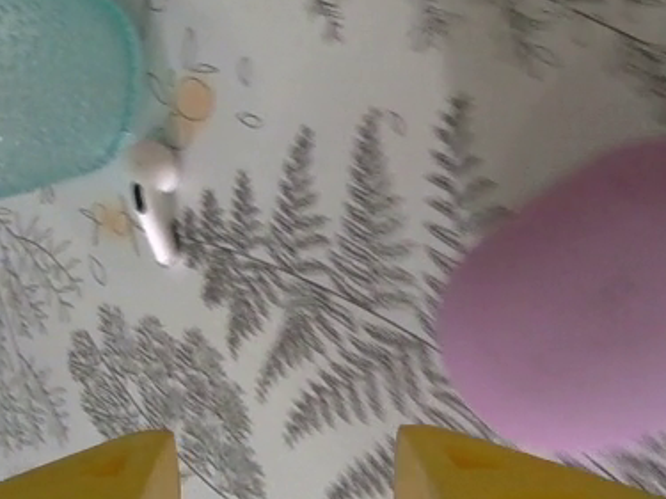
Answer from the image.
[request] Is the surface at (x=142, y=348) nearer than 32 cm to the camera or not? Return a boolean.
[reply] True
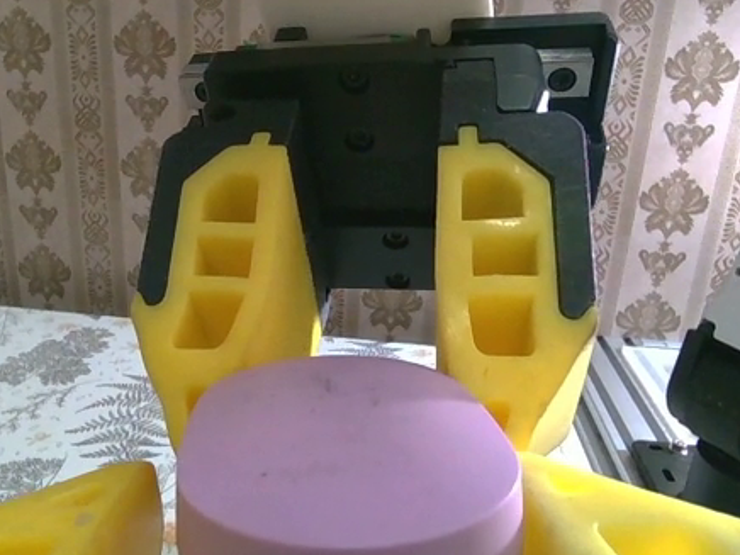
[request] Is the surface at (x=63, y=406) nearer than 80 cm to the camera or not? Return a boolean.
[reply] True
